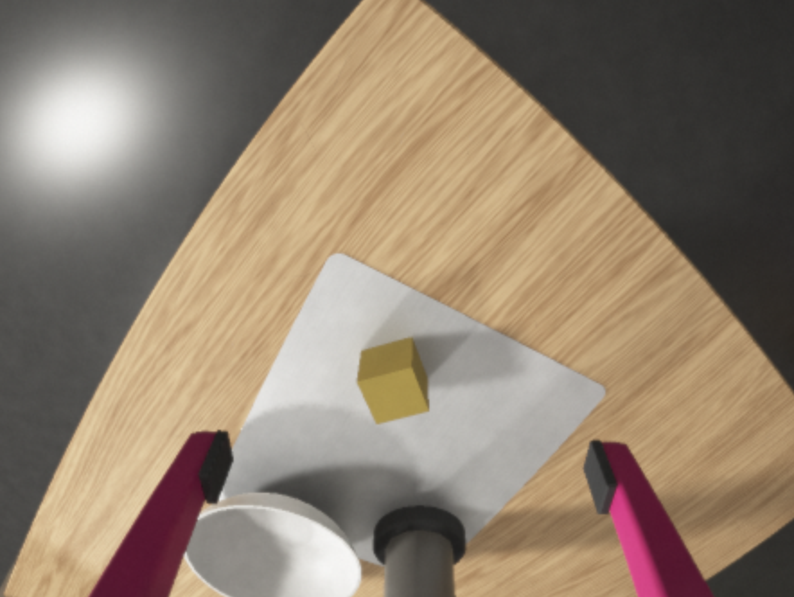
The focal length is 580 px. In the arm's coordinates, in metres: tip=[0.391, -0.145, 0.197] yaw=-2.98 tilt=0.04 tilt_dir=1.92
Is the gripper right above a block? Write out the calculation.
Block: at (394, 380)
Going straight down, the gripper lands at: (413, 145)
Offset right in the image: about -0.010 m
Offset up in the image: about -0.152 m
Image right, in the arm's axes = (cos(yaw), sin(yaw)) = (cos(-2.98), sin(-2.98)) = (-0.987, -0.161)
Image up, in the arm's axes = (-sin(yaw), cos(yaw)) = (0.161, -0.987)
Move = offset right * image right + offset up * image up = -0.010 * (-0.987, -0.161) + (-0.152) * (0.161, -0.987) = (-0.015, 0.152) m
Goal = tip + move = (0.391, -0.145) + (-0.015, 0.152) = (0.376, 0.007) m
Length of the move = sqrt((-0.015)^2 + 0.152^2) = 0.153 m
Lined up (within 0.02 m)? 0.153 >= 0.02, so no
